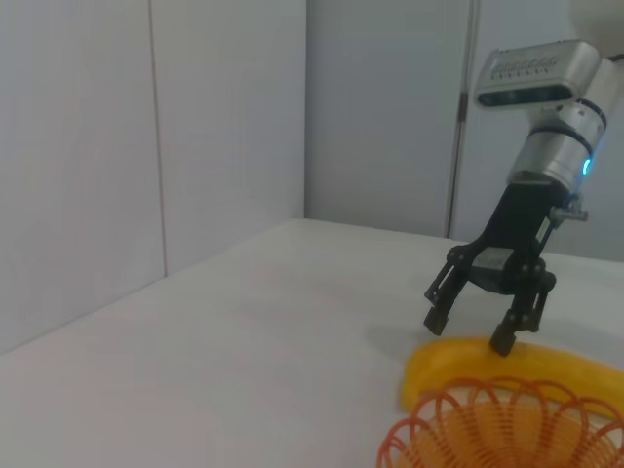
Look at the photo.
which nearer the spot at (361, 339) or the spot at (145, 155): spot at (361, 339)
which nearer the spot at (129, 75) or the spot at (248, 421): spot at (248, 421)
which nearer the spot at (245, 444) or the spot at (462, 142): spot at (245, 444)
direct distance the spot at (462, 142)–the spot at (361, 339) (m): 0.443
